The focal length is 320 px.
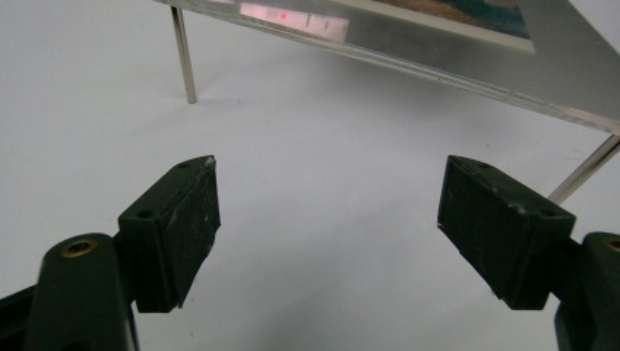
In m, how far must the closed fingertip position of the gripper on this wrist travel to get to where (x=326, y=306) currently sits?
0.07

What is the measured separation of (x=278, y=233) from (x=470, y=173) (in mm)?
93

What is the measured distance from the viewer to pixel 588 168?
13.5 centimetres

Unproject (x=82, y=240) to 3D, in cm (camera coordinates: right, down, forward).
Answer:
(-4.9, 1.4, 6.8)

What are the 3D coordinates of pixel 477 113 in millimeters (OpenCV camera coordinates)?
(116, -43, 219)

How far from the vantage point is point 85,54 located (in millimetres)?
235

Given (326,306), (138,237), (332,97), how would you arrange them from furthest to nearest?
(332,97), (326,306), (138,237)

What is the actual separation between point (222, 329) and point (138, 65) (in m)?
0.20

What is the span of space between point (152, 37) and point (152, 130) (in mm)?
109

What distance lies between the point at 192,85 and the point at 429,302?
0.18 metres

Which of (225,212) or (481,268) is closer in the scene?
(481,268)

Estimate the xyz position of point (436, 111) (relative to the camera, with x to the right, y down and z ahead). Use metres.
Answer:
(0.087, -0.044, 0.217)

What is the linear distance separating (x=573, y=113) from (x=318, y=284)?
0.12 metres

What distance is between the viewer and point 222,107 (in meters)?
0.21

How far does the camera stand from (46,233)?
5.82 inches

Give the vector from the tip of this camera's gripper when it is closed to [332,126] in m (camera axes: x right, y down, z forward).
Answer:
(0.010, -0.027, 0.095)

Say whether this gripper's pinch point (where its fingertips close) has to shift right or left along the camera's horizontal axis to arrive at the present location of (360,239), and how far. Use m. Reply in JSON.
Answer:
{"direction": "right", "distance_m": 0.020}

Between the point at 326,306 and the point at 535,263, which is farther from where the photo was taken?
the point at 326,306

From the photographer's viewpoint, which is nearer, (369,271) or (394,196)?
(369,271)

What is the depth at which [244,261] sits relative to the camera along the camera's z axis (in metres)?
0.14

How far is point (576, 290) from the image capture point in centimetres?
6.4

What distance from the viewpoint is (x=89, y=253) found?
0.06 meters

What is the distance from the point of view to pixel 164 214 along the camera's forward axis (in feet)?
0.23

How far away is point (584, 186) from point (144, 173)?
25.2 cm

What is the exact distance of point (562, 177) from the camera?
7.38 inches

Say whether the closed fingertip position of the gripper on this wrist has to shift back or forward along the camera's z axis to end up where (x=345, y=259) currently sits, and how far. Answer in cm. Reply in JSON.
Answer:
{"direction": "forward", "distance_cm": 4.1}

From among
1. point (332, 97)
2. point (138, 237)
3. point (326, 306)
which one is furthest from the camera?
point (332, 97)
